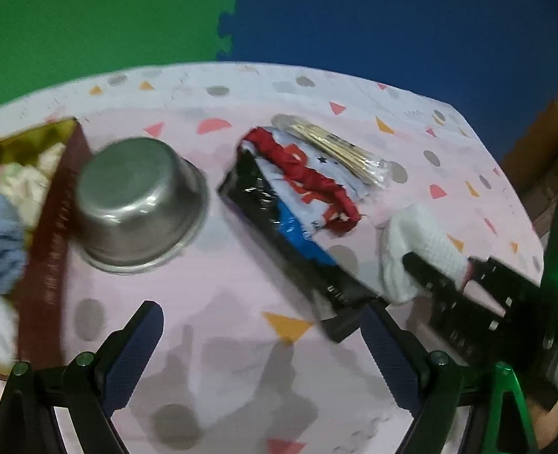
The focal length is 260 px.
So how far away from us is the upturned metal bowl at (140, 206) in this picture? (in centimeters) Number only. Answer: 15.7
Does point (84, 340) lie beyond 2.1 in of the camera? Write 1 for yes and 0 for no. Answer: 1
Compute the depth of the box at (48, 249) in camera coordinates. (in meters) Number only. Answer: 0.132
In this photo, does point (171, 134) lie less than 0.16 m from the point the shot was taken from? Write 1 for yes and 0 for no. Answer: 0
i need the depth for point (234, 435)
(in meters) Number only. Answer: 0.124
